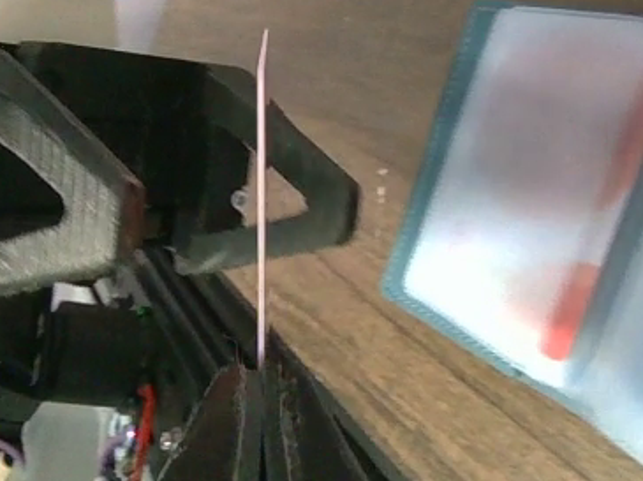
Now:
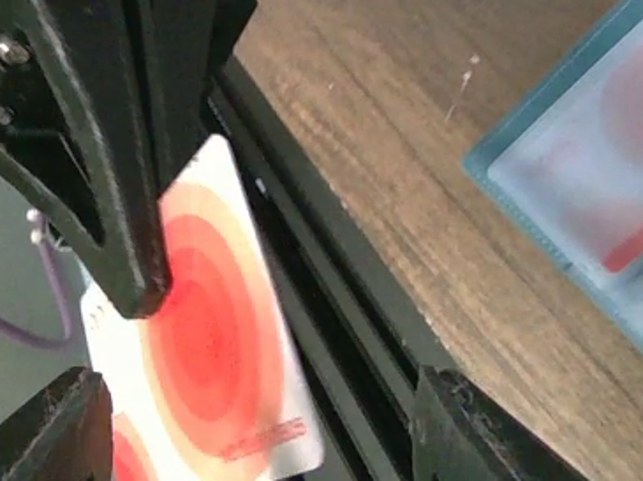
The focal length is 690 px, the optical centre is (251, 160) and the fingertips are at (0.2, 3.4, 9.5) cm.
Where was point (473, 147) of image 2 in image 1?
[388, 265]
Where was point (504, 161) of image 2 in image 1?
[417, 268]
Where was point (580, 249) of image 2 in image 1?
[516, 344]
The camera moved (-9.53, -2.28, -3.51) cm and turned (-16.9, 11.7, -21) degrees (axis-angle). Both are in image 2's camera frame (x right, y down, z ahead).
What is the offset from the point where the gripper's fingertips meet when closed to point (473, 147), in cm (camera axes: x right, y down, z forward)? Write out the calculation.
Match in image 1: (388, 265)
Lens distortion: small
Corrected for the turn = (388, 265) rotated by (16.9, -11.7, 21) degrees = (238, 80)
Parallax in x = 238 - 473 = -235 px
Pixels from centre = 238 - 251 = -13 px
Depth = (focal length × move right - pixels from centre × move ahead) / parallax = (690 × (-9.53) - (-13) × (-3.51)) / (-235) = (-6575.7 - 45.63) / (-235) = -6621.33 / (-235) = 28.2 cm
Right of the camera = (x - centre x) × depth / focal length = (473 - 251) × 28.2 / 690 = 9.1 cm
Down from the camera = (y - centre y) × depth / focal length = (147 - 160) × 28.2 / 690 = -0.5 cm
From the fingertips = (right, down, depth) - fingertips = (9.1, -0.5, 28.2) - (0.2, 3.4, 9.5) = (8.9, -3.9, 18.7) cm
Between the fingers? no
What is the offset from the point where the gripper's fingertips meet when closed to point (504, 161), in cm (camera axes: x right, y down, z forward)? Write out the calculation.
Match in image 1: (417, 268)
Lens distortion: small
Corrected for the turn = (417, 268) rotated by (16.9, -11.7, 21) degrees = (263, 92)
Parallax in x = 263 - 504 = -241 px
Pixels from centre = 263 - 251 = 12 px
Depth = (focal length × move right - pixels from centre × move ahead) / parallax = (690 × (-9.53) - 12 × (-3.51)) / (-241) = (-6575.7 - (-42.12)) / (-241) = -6533.58 / (-241) = 27.1 cm
Right of the camera = (x - centre x) × depth / focal length = (504 - 251) × 27.1 / 690 = 9.9 cm
Down from the camera = (y - centre y) × depth / focal length = (161 - 160) × 27.1 / 690 = 0.0 cm
From the fingertips = (right, down, depth) - fingertips = (9.9, 0.0, 27.1) - (0.2, 3.4, 9.5) = (9.7, -3.4, 17.6) cm
Between the fingers? no
